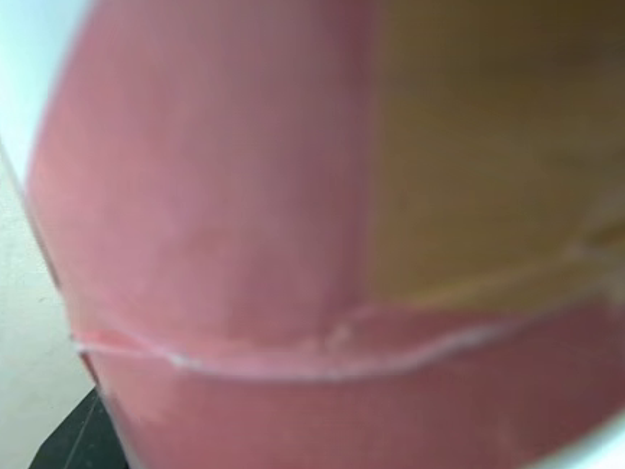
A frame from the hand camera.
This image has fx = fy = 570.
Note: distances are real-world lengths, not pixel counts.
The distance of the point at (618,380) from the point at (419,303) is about 2.7 cm.
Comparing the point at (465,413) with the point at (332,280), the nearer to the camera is the point at (465,413).
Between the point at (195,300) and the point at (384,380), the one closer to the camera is the point at (384,380).
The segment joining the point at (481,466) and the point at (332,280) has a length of 2.7 cm.
